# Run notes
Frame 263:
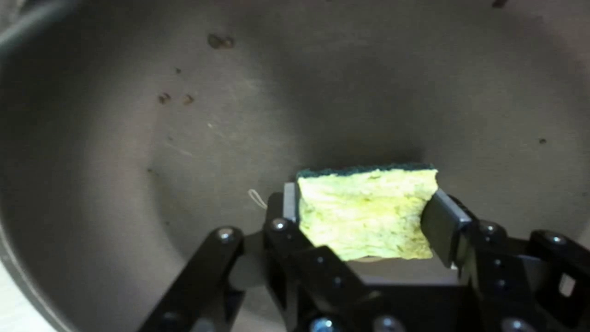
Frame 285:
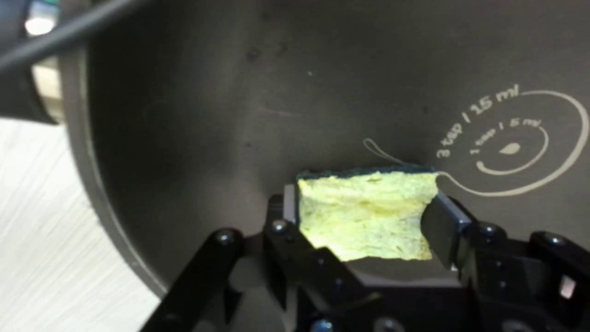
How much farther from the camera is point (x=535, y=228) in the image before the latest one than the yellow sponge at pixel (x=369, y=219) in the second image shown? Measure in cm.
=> 2.7 cm
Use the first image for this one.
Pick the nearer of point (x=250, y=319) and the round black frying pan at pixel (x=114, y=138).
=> The round black frying pan at pixel (x=114, y=138)
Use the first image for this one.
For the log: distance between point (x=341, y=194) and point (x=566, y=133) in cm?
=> Around 10.1 cm
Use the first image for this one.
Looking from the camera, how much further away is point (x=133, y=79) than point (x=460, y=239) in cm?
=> Around 2.1 cm
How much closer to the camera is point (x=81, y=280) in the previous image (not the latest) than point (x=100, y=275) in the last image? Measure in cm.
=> 7.3 cm
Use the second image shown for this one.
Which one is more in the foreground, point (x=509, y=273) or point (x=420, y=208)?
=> Point (x=509, y=273)
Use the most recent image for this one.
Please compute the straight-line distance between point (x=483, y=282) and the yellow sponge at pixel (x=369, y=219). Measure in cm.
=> Around 6.3 cm
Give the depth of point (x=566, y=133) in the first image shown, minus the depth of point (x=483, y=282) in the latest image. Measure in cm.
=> 5.8 cm
